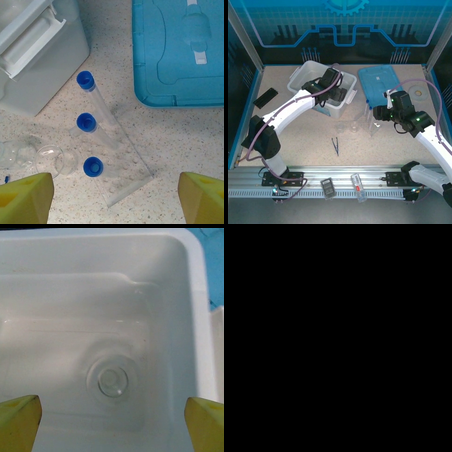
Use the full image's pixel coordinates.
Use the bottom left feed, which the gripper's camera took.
What two moves in the plane normal to the approach direction would put the TCP in line with the white bin located at (193, 298)? Give it in cm. Roughly is fine. 6 centimetres right / 4 centimetres up.
Quick check: fingertips to the white bin located at (193, 298), along the approach axis, how far? Give it in cm. Roughly is fine. 7 centimetres.
